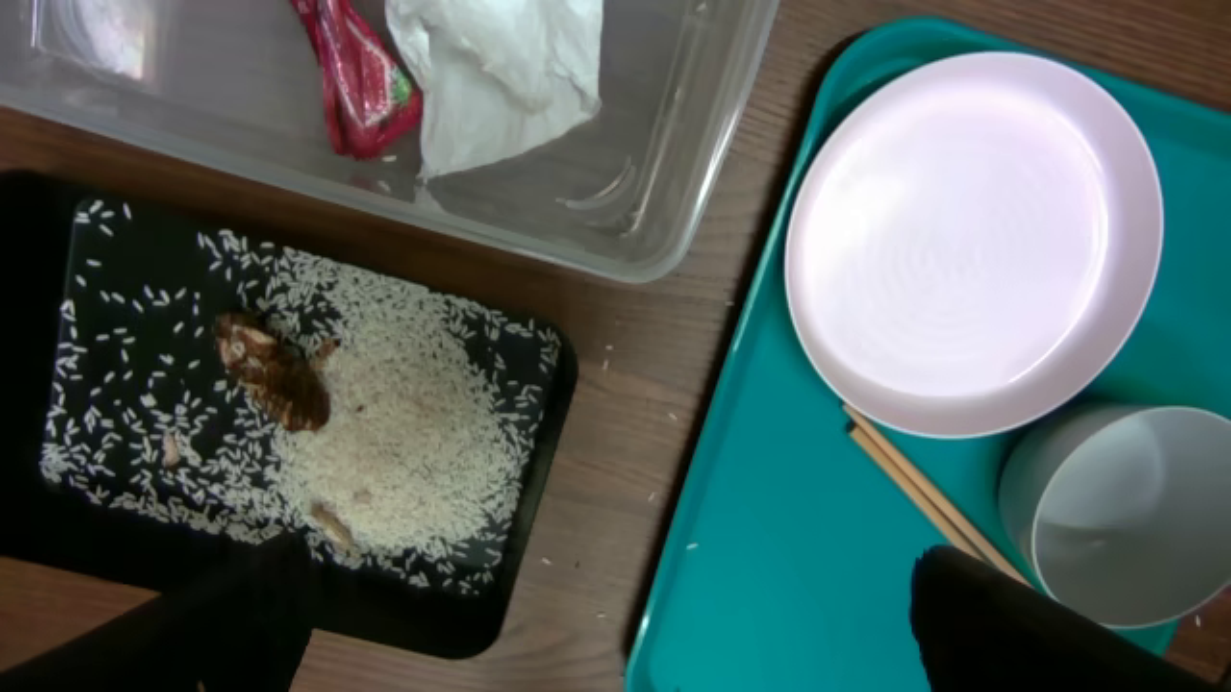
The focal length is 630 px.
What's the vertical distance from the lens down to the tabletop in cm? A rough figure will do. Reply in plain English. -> The camera is at 32 cm.
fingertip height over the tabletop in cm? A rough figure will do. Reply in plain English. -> The tips are 24 cm up.
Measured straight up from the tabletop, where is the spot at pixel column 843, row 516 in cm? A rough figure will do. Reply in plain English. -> It's 0 cm up.
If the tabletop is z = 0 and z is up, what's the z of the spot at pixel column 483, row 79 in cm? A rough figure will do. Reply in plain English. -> Its height is 3 cm.
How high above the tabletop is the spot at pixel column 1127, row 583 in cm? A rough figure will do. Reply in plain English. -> It's 3 cm up.
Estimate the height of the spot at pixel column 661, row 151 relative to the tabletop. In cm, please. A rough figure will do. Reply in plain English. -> It's 0 cm up.
